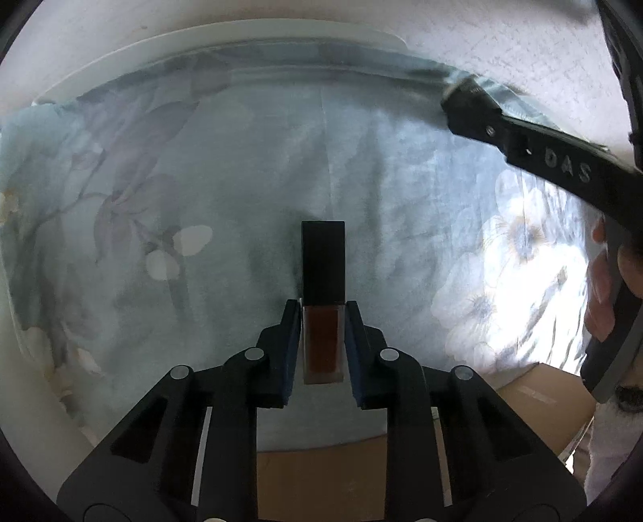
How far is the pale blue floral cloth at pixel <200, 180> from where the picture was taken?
about 12.3 cm
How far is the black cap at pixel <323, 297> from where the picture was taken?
about 11.5 cm
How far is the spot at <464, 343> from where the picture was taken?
about 15.3 cm
